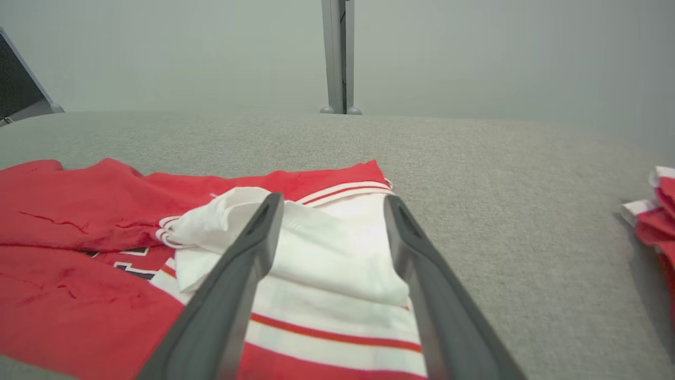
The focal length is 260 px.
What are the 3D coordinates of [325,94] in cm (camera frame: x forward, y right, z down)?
(64.4, -2.8, -23.3)

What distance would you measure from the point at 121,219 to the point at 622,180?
423mm

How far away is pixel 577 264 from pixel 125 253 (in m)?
0.300

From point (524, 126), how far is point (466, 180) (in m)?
0.166

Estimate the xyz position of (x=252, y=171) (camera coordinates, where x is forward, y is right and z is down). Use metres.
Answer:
(0.252, -0.081, -0.016)

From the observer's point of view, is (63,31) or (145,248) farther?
(63,31)

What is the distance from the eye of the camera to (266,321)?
0.435 ft

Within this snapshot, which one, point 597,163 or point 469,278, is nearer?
point 469,278

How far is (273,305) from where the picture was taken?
0.138 metres

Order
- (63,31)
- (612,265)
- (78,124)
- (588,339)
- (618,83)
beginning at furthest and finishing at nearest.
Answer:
(63,31)
(618,83)
(78,124)
(612,265)
(588,339)

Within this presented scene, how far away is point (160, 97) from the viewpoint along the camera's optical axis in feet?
2.419

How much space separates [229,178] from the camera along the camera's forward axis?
24.5 cm

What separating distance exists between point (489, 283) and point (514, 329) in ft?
0.089

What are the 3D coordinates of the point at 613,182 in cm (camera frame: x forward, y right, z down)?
(22.5, 25.4, -0.5)

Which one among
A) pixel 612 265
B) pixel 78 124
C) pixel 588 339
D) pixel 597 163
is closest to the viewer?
pixel 588 339

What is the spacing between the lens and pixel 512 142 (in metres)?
0.284

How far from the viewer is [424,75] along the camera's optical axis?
56.9cm

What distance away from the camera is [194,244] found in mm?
149

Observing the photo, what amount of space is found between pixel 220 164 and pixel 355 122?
0.568ft

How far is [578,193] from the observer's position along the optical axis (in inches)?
8.44

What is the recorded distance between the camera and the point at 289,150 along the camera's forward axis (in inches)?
11.12

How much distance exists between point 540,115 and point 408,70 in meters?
0.309

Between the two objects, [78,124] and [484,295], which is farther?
[78,124]
